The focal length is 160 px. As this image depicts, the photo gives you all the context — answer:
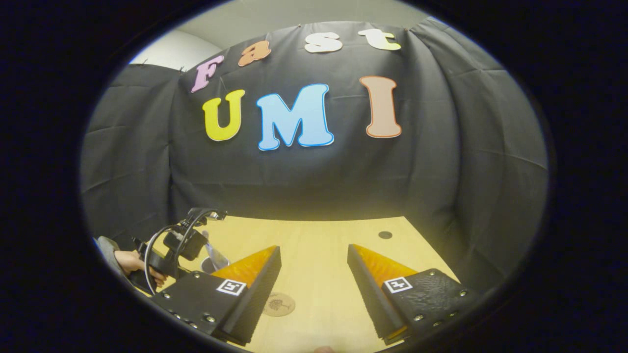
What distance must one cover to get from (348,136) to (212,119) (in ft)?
2.497

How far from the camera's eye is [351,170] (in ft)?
2.034

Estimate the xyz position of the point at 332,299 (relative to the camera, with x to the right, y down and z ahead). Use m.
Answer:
(0.040, 0.306, 0.260)

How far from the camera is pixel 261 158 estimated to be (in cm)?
70.1

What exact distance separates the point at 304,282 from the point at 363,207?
1.434 ft

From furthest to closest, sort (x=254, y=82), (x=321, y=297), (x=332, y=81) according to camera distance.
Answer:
(x=254, y=82)
(x=332, y=81)
(x=321, y=297)

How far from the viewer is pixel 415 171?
548mm

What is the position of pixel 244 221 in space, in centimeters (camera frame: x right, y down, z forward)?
(-33.2, 21.3, 66.3)

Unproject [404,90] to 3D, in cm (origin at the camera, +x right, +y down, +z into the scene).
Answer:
(36.9, -42.5, 47.0)

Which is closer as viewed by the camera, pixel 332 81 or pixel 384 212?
pixel 332 81

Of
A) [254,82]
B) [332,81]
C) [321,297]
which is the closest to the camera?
[321,297]

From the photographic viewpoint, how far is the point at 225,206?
2.638ft

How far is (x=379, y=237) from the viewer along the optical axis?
0.503 m

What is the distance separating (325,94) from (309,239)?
2.111 feet

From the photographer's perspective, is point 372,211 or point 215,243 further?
point 372,211

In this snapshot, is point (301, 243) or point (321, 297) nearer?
point (321, 297)

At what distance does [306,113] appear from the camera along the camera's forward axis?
59.5 cm

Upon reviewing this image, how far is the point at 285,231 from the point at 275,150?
1.293 ft

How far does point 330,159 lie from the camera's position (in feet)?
2.043

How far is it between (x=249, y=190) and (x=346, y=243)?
21.28 inches

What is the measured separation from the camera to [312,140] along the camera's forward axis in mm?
620

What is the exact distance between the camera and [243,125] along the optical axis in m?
0.681

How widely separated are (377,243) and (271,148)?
0.619 meters
